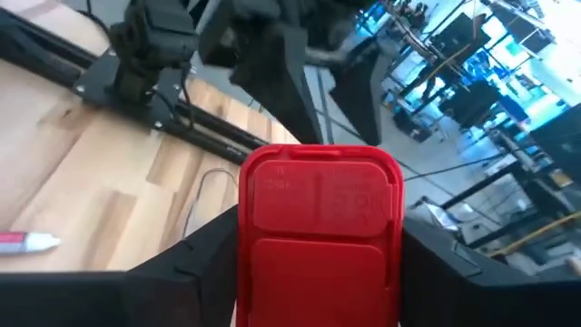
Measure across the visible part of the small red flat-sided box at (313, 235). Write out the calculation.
True size ≈ 4.7 cm
Edges: (239, 234), (401, 238)
Size in the image = √((401 - 239)² + (238 - 234)²) = 162 px
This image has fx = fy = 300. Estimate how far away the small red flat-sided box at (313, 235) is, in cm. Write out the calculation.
Distance = focal length × true size / size in the image = 300 × 4.7 / 162 = 8.7 cm
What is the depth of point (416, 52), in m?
4.23
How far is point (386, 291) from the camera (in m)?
0.08
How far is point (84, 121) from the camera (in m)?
0.40
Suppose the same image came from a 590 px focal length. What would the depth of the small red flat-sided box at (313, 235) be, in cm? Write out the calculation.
Distance = focal length × true size / size in the image = 590 × 4.7 / 162 = 17.1 cm
